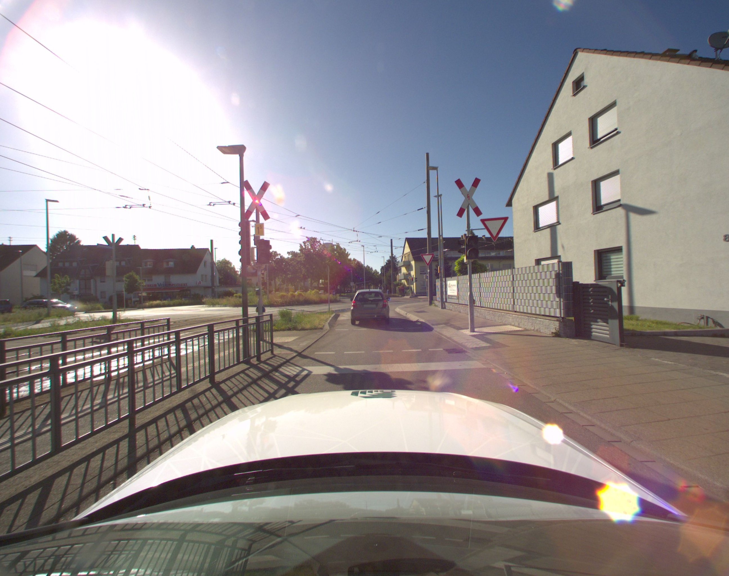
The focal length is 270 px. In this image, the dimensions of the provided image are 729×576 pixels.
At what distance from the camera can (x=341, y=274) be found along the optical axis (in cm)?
7211

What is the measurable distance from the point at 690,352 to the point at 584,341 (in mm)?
1610

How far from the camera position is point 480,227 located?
27.5 feet

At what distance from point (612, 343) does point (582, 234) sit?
8.32 meters

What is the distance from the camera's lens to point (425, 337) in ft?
28.0

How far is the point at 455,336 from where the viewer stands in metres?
8.31

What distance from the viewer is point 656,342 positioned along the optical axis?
5953 millimetres

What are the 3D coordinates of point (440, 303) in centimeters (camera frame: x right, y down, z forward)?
(447, 110, 1730)

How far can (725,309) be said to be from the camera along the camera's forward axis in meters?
7.78

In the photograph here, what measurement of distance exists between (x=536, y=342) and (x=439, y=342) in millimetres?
2370

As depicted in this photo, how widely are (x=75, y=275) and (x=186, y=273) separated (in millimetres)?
18567

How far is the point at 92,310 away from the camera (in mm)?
35965

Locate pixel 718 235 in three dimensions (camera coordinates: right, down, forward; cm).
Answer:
(1008, -145, 789)

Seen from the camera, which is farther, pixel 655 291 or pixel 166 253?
pixel 166 253

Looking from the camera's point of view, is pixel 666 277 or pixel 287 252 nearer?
pixel 666 277

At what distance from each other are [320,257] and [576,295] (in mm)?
56401

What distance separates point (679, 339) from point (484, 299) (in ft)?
18.2

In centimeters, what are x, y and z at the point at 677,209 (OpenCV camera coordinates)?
(993, -246, 881)

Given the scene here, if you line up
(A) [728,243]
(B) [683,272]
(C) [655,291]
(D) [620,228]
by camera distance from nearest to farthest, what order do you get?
(A) [728,243] < (B) [683,272] < (C) [655,291] < (D) [620,228]

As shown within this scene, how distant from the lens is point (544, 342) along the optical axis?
21.6ft

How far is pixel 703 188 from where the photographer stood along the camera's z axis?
8165 mm

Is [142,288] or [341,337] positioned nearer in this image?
[341,337]

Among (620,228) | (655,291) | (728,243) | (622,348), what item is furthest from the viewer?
(620,228)
